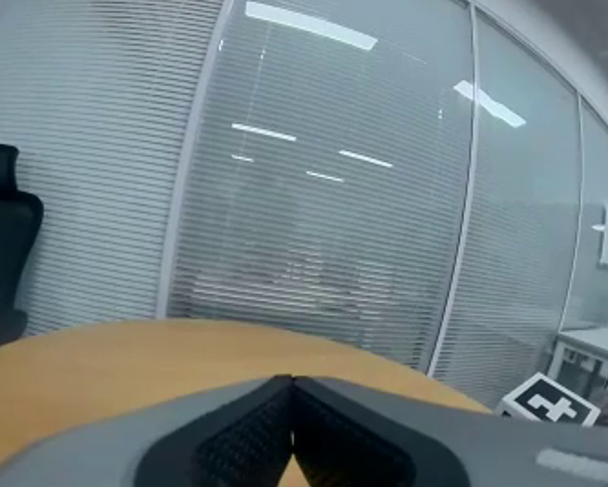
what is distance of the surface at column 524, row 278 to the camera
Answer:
127.9 cm.
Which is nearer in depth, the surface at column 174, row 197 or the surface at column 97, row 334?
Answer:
The surface at column 97, row 334.
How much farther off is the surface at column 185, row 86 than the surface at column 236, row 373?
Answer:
29.0 cm.
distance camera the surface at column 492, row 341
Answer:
124.5 cm.
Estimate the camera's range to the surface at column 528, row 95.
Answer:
122.0 cm.
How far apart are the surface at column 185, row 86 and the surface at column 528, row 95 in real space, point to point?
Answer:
176.1 cm.
